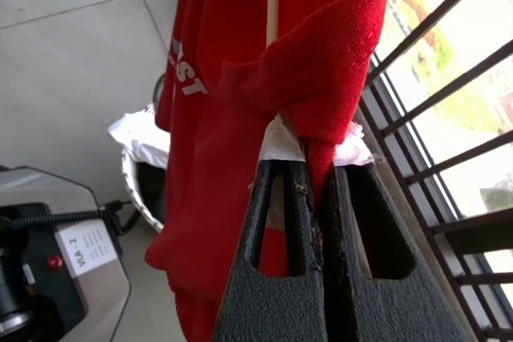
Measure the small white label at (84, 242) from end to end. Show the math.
Real size ≈ 10.0 cm
Opposite edges: (77, 222), (94, 268)
Size in the image = √((94 - 77)² + (268 - 222)²) = 49 px
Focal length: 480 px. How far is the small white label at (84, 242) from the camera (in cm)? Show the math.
Distance from the camera = focal length × real size / size in the image = 480 × 10.0 / 49 = 98.0 cm
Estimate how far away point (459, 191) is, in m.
1.028
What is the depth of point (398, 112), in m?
1.085
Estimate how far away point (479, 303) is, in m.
1.047
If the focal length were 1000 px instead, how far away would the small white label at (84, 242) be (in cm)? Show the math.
Distance from the camera = focal length × real size / size in the image = 1000 × 10.0 / 49 = 204.1 cm
